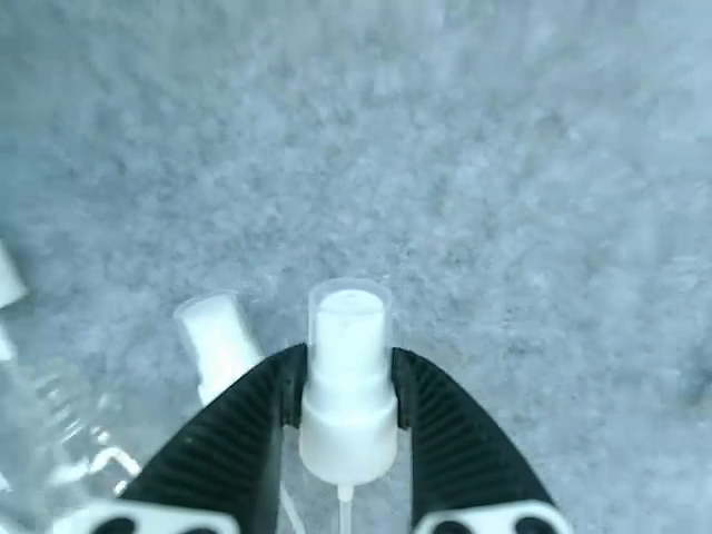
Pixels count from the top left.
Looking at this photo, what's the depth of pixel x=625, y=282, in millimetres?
146 millimetres

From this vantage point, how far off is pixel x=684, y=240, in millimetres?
140 millimetres

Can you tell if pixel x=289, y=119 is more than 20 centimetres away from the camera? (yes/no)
No

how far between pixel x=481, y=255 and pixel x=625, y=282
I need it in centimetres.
4.3 centimetres

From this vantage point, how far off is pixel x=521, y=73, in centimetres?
12.3 centimetres

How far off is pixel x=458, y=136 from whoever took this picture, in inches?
5.1 inches

